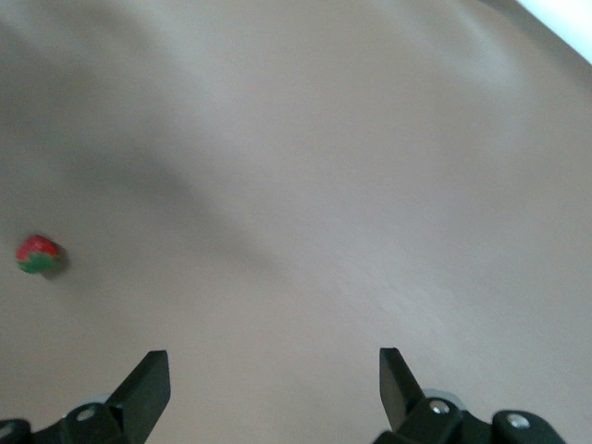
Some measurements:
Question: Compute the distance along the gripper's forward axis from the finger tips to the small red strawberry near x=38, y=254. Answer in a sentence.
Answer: The approach-axis offset between the TCP and the small red strawberry near x=38, y=254 is 16.2 cm.

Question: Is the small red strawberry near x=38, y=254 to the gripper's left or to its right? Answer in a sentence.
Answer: To bring the tool in line with the small red strawberry near x=38, y=254, nudge it left.

